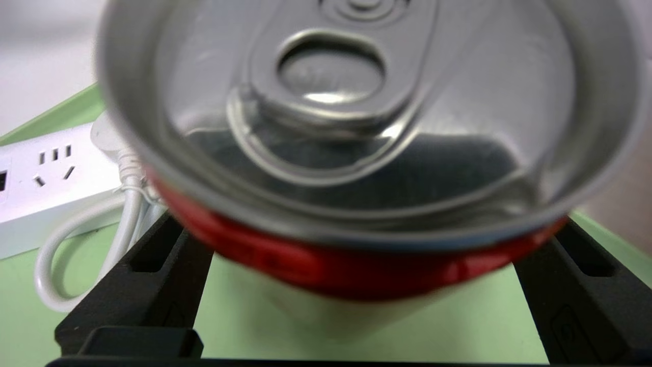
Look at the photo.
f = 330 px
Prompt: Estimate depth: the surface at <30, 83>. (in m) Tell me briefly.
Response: The distance from the camera to the surface at <30, 83> is 0.241 m.

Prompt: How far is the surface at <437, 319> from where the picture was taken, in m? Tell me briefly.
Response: The distance between the lens and the surface at <437, 319> is 0.157 m.

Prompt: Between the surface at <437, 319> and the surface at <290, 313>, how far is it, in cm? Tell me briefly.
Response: The surface at <437, 319> lies at a distance from the surface at <290, 313> of about 7.0 cm.

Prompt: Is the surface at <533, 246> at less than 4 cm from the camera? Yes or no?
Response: no

